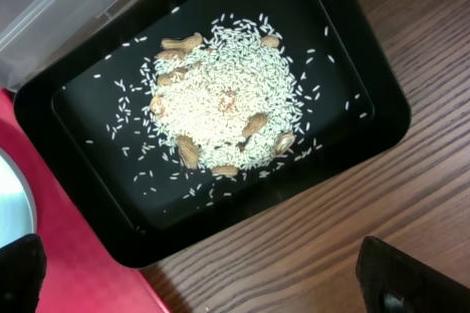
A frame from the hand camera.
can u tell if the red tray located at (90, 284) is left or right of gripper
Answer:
left
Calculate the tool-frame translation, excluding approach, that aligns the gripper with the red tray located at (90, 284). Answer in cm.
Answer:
left: 11.8 / down: 21.9
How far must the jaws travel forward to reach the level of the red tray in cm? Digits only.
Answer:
17.3
